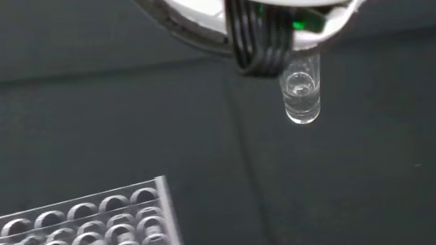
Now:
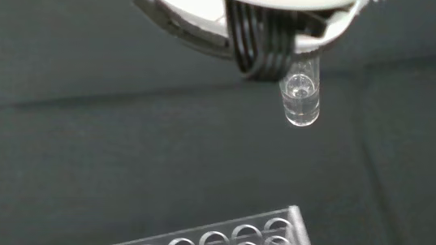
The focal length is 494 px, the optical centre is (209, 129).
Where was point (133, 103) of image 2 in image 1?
[17, 89]
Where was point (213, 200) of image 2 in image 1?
[92, 179]
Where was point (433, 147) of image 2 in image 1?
[295, 126]
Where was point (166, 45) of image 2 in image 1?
[53, 35]
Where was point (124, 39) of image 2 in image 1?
[11, 28]
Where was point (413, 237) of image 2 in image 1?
[272, 204]
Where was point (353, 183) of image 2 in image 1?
[223, 159]
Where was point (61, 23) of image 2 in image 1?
out of view
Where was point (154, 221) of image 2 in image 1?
[33, 200]
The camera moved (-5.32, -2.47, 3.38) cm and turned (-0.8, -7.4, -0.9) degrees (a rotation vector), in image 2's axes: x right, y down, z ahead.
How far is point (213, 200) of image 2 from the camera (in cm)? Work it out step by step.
Same point in image 1: (92, 179)
Lens distortion: small
Without the rotation = (92, 179) rotated by (0.8, 7.4, 0.9) degrees = (157, 170)
Disparity in x = 157 - 213 = -56 px
Pixels from centre = 157 - 209 = -52 px
Depth = (focal length * move right - pixels from centre * move ahead) / disparity = (494 * (-5.32) - (-52) * 3.38) / (-56) = (-2628.08 - (-175.76)) / (-56) = -2452.32 / (-56) = 43.8 cm
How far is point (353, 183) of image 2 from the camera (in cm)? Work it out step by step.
Same point in image 1: (223, 159)
Lens distortion: small
Without the rotation = (223, 159) rotated by (0.8, 7.4, 0.9) degrees = (287, 153)
Disparity in x = 287 - 353 = -66 px
Pixels from centre = 287 - 209 = 78 px
Depth = (focal length * move right - pixels from centre * move ahead) / disparity = (494 * (-5.32) - 78 * 3.38) / (-66) = (-2628.08 - 263.64) / (-66) = -2891.72 / (-66) = 43.8 cm
